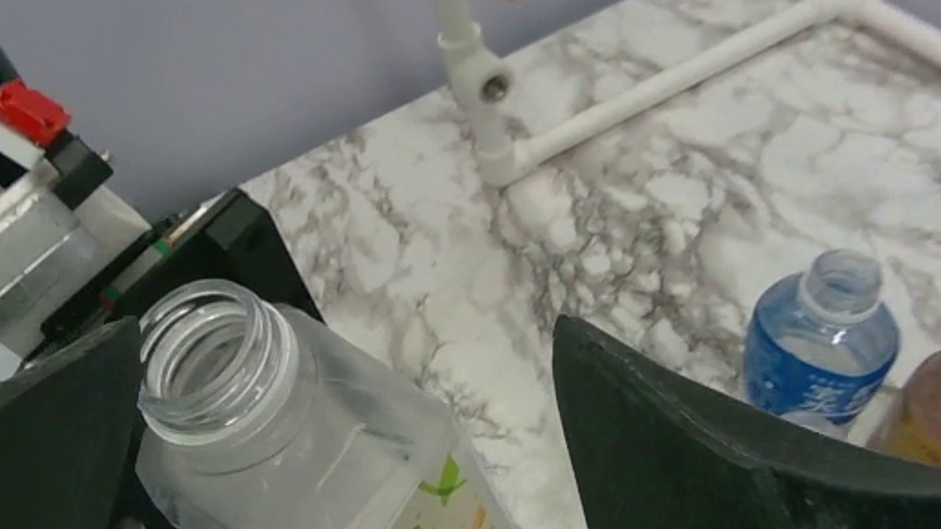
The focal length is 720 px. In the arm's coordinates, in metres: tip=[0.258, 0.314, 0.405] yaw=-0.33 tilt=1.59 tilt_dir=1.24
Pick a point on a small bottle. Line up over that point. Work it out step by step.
Small bottle: pixel (920, 436)
Where the gripper would land: below the image
Offset right in the image ≈ 0.202 m
Offset up in the image ≈ 0.065 m
Image right, in the arm's axes = (cos(yaw), sin(yaw)) = (cos(-0.33), sin(-0.33)) = (0.946, -0.324)
Image up, in the arm's axes = (-sin(yaw), cos(yaw)) = (0.324, 0.946)
Move = offset right × image right + offset up × image up = 0.202 × (0.946, -0.324) + 0.065 × (0.324, 0.946) = (0.212, -0.004) m
Target = tip + move = (0.258, 0.314) + (0.212, -0.004) = (0.470, 0.310) m
Distance to move = √(0.212² + (-0.004)²) = 0.212 m
Lined up to begin with (within 0.02 m)? 0.212 ≥ 0.02, so no
